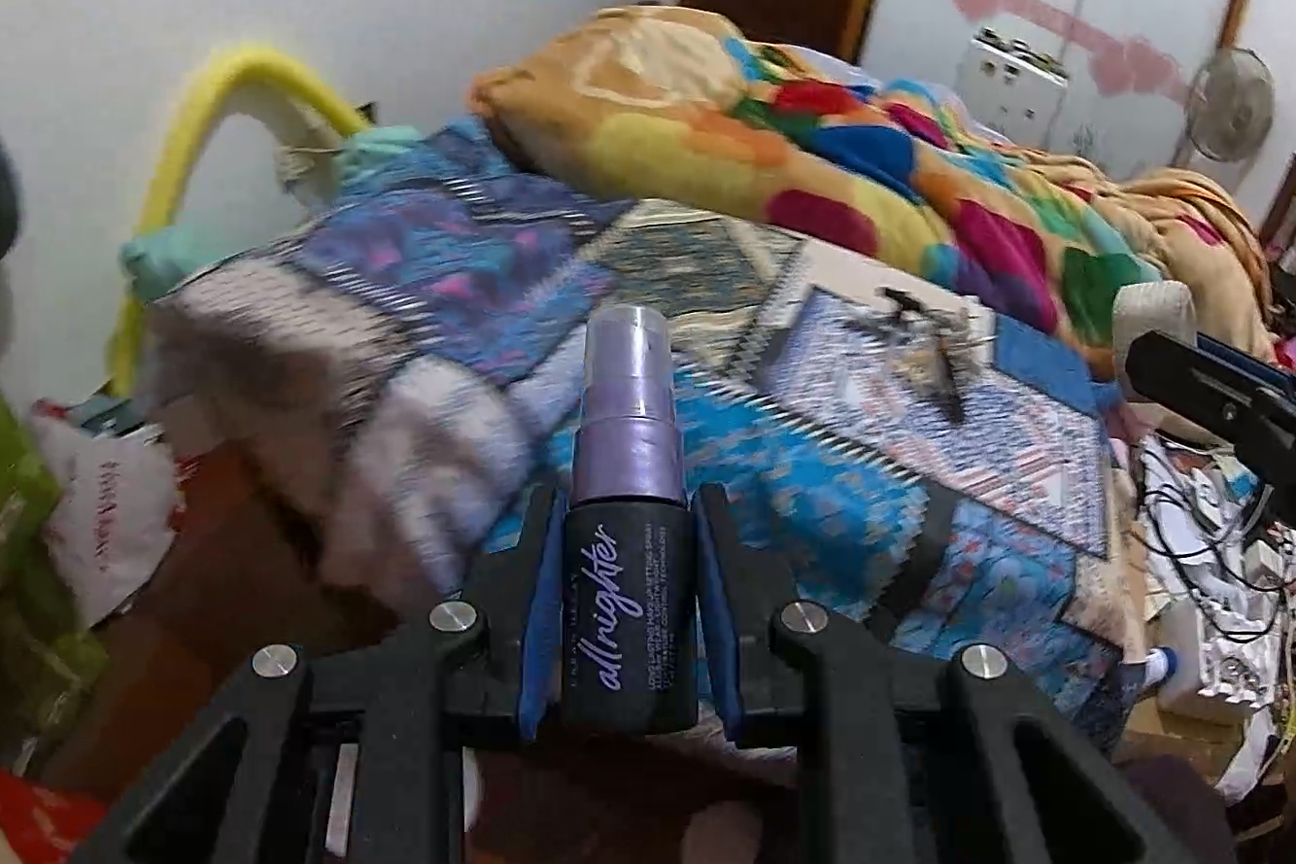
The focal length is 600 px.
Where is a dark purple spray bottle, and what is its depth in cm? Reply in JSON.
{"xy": [627, 677], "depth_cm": 9.3}
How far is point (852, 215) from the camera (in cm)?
64.0
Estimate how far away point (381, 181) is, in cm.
60.7
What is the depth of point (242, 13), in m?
0.809
